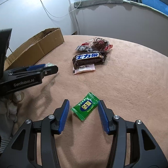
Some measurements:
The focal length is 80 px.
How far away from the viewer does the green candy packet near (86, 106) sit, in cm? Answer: 12.8 cm
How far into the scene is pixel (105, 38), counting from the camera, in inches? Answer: 10.3 in
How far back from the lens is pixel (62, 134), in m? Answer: 0.113 m
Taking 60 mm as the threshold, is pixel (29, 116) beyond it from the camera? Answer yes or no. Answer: yes
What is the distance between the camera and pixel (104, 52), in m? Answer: 0.195 m
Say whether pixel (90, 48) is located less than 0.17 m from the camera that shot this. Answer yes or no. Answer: no
